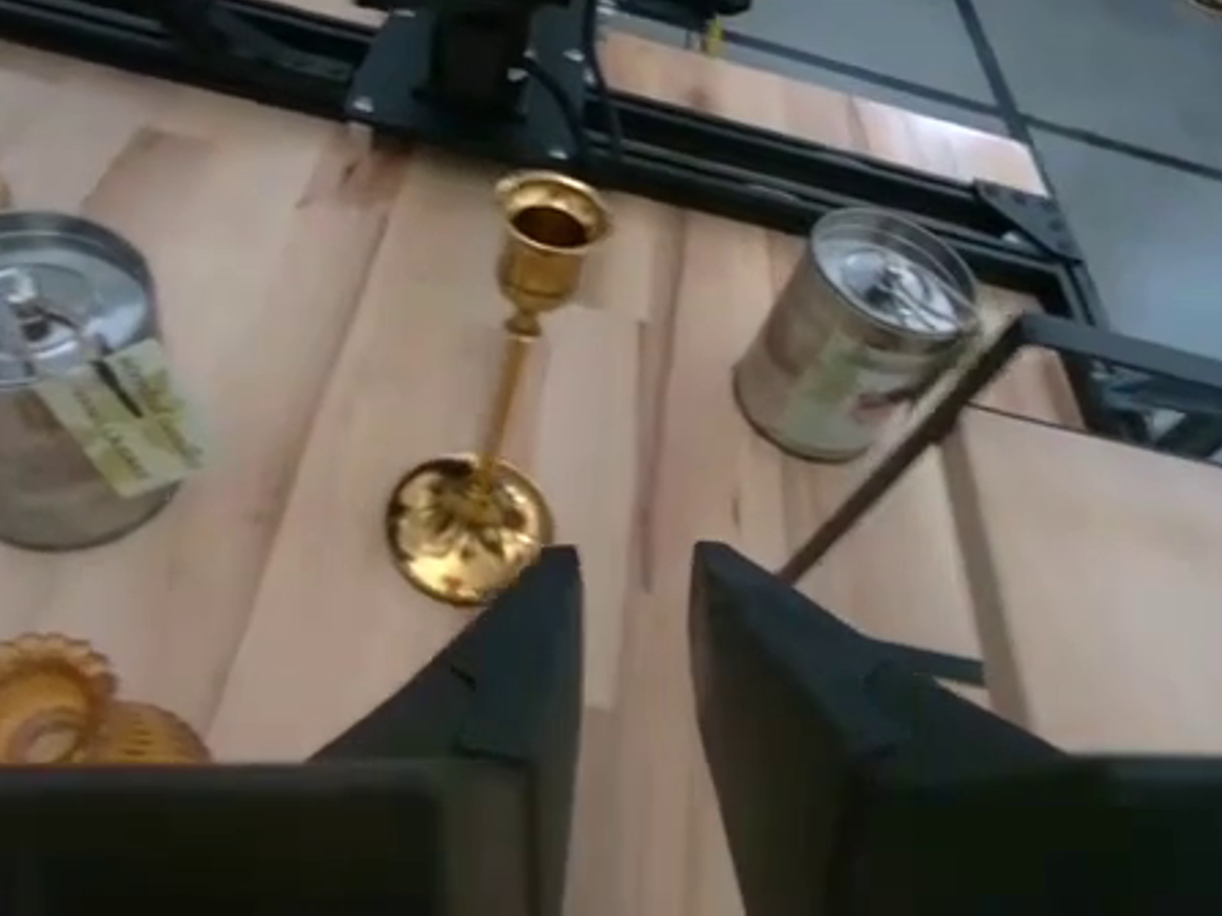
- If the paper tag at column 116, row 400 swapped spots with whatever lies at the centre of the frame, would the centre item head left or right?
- left
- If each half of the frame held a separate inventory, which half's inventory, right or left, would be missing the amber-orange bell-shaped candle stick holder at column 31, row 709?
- right
